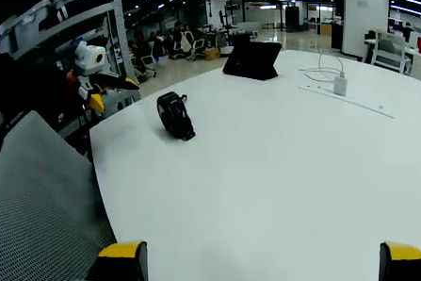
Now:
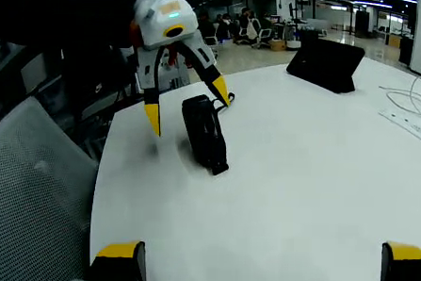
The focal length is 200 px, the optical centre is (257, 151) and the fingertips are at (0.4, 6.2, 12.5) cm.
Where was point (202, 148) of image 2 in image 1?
[175, 128]
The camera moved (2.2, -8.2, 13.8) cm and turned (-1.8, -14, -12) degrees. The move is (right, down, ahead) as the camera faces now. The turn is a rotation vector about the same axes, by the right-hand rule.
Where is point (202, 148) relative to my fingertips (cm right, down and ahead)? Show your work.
Same point in image 1: (175, 128)
Lens distortion: too large to triangulate
Depth ≈ 26.5 cm
Right of the camera ≈ -7.5 cm
Down from the camera ≈ -0.4 cm
Offset = (right, down, depth) - fingertips = (-7.5, -0.4, 26.5) - (0.4, 6.2, 12.5) = (-7.9, -6.6, 14.0) cm
Is that point where the fingertips would close? no
